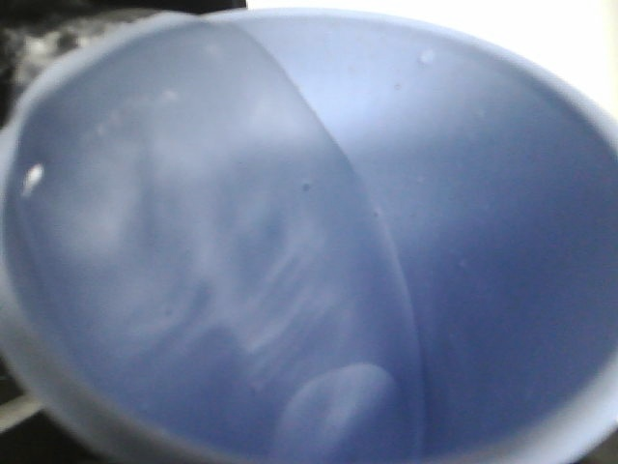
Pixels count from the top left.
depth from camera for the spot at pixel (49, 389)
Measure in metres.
0.156 m
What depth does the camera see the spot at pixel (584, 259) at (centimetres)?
18.0 cm
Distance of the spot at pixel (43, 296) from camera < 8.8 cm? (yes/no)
no
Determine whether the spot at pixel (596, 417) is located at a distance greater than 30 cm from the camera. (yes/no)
no
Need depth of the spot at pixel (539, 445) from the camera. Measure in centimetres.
15.4 cm
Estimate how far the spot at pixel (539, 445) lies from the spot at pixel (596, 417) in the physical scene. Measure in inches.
0.8 in
